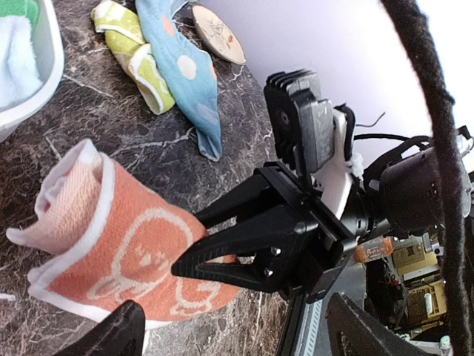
Which side, right or left, should the arm veer to deliberately nudge the yellow-green towel at pixel x=114, y=20?
Left
In photo terms, if a rope tied to the white tub at pixel x=47, y=37 is pulled leftwards, does the white tub at pixel x=47, y=37 move toward the centre or away from the centre?
Away from the centre
Which side, right or left, should the arm veer to deliberately nudge the white tub at pixel x=47, y=37?
Left
